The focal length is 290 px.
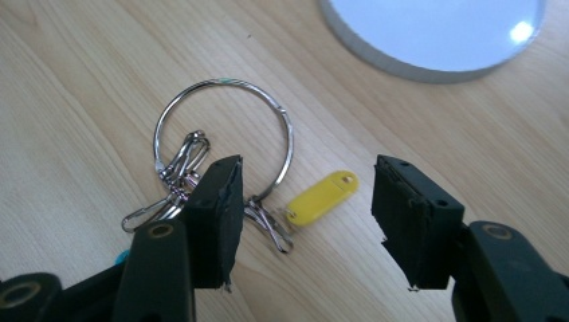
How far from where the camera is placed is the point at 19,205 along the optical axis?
0.559ft

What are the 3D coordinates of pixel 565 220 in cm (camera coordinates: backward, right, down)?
(-18.4, 17.9, 3.7)

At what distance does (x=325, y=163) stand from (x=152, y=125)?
0.374 ft

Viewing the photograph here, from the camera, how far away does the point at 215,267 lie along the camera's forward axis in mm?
75

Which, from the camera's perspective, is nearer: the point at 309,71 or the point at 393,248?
the point at 393,248

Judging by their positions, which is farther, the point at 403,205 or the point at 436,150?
the point at 436,150

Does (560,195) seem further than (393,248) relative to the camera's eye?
Yes

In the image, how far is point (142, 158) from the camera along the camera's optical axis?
0.18 m

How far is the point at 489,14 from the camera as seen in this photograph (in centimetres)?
20.6

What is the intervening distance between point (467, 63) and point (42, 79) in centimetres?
28.4

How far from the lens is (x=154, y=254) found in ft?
0.20

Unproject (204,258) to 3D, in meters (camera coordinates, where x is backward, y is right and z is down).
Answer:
(-0.074, -0.020, 0.025)

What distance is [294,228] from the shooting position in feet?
0.57

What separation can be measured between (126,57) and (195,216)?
0.17m

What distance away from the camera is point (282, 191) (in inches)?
7.10

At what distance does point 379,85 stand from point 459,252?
0.15 m

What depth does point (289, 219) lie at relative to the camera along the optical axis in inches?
6.65
